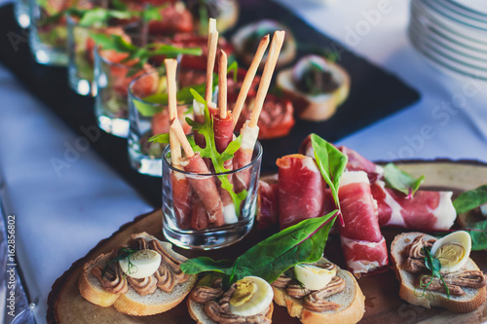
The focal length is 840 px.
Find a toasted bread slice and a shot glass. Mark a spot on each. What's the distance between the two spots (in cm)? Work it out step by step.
Toasted bread slice: pixel (131, 295), depth ≈ 50.1 cm
Shot glass: pixel (194, 210), depth ≈ 53.6 cm
Gap across the image ≈ 6.0 cm
Depth gap = 53.6 - 50.1 = 3.5 cm
Total distance = √(gap across the image² + depth gap²) = √(6.0² + 3.5²) = 6.9 cm
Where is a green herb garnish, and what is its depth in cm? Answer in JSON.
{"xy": [271, 253], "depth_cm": 51.5}
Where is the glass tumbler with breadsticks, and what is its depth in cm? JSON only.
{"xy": [213, 158], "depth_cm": 52.5}
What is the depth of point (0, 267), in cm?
58.3
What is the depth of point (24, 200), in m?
0.624
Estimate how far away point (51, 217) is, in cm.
60.7
